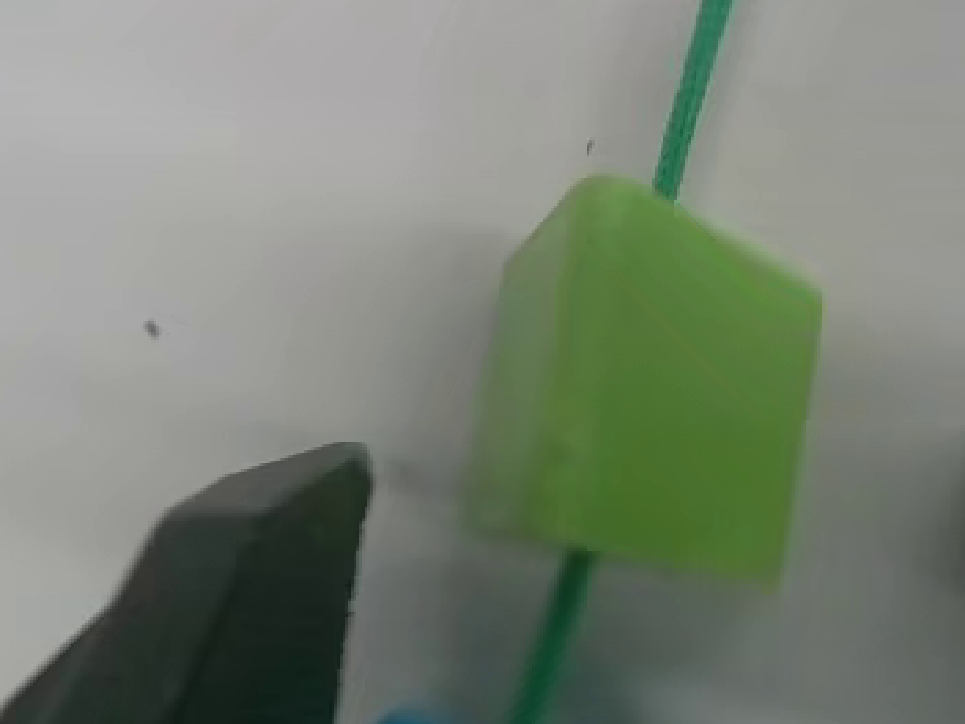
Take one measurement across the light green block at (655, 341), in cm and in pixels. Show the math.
Real size ≈ 2.8 cm
Endpoints: (620, 554), (677, 211)
Apparent size = √((677 − 620)² + (554 − 211)²) = 348 px
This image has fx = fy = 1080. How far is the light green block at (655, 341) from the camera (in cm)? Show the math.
Depth = focal length × real size ÷ apparent size = 1080 × 2.8 ÷ 348 = 8.7 cm
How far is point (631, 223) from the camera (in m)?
0.083
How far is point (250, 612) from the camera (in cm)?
7.0
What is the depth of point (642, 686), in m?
0.102
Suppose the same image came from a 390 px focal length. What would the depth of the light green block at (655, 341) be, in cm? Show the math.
Depth = focal length × real size ÷ apparent size = 390 × 2.8 ÷ 348 = 3.1 cm
